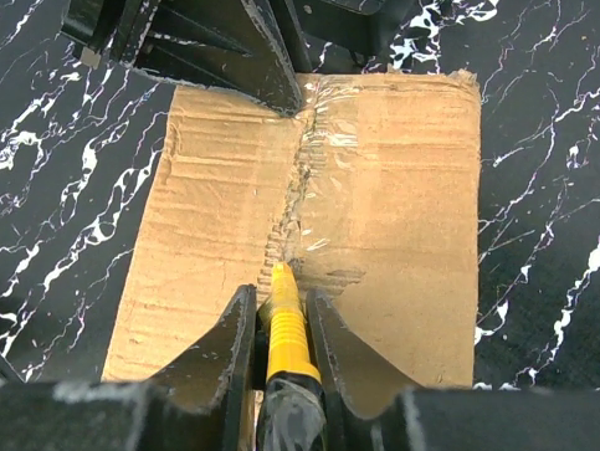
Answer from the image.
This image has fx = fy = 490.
What's the distance to the spot at pixel column 95, row 328 from the camera position?
Options: 125.4 cm | 39.8 cm | 70.7 cm
39.8 cm
distance from camera to the spot at pixel column 447, row 3?
Options: 44.5 cm | 23.2 cm
44.5 cm
I need to know if the spot at pixel column 127, row 170 is closer than 60 cm to the camera.
Options: No | Yes
Yes
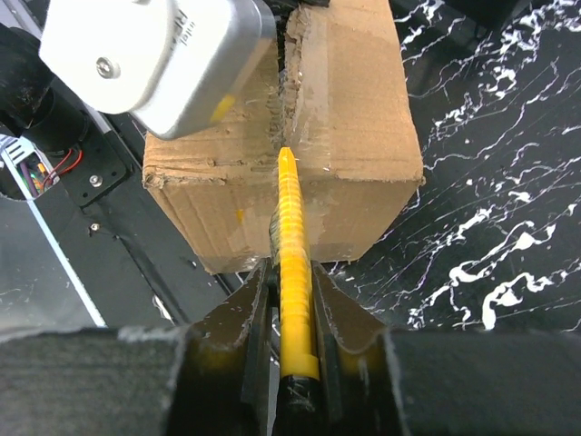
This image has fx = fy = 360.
What's the distance to the spot at pixel column 37, row 91 from the camera position?
Options: 9.0 cm | 33.6 cm | 64.9 cm | 17.4 cm
33.6 cm
distance from camera to the spot at pixel column 446, row 91?
Options: 9.1 cm | 41.2 cm | 4.3 cm | 19.4 cm
41.2 cm
I need to know if the spot at pixel column 560, row 172 is closer than 20 cm to the camera.
Options: No | Yes
No
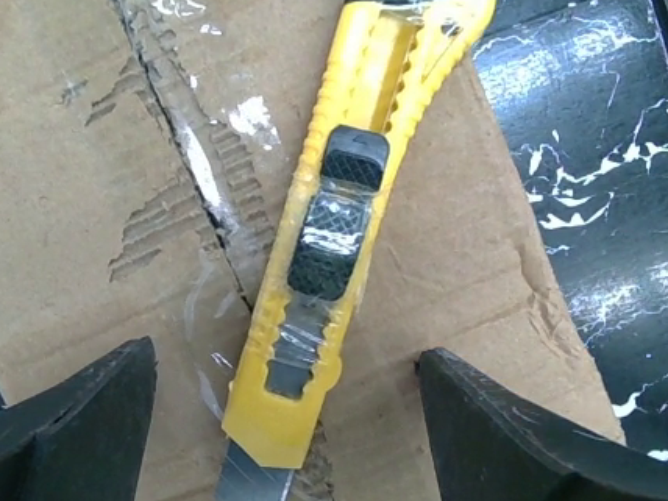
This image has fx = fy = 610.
What's the distance to the spot at pixel column 509, row 133 from the camera position?
Options: 22.8 cm | 32.5 cm
32.5 cm
distance from camera to the spot at pixel column 297, row 233?
Options: 14.3 cm | 9.3 cm | 6.0 cm
14.3 cm
I need to know if the spot at pixel column 139, row 337 is closer than 9 cm to the camera.
Options: No | Yes
No
